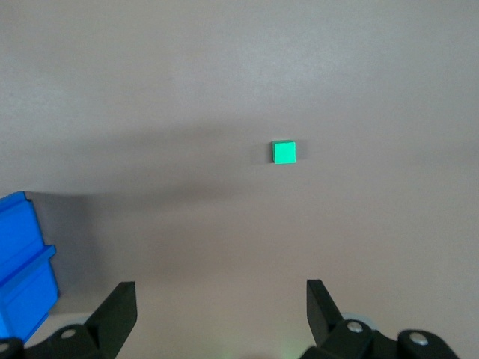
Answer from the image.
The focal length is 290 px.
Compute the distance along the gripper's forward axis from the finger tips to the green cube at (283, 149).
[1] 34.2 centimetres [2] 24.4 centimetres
1
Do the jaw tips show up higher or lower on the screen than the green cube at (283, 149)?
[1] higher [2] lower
2
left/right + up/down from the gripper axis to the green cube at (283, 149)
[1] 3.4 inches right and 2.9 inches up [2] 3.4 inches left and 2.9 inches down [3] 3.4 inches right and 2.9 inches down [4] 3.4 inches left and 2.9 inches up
1
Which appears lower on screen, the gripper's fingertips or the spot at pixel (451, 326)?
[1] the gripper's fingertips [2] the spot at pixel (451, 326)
2
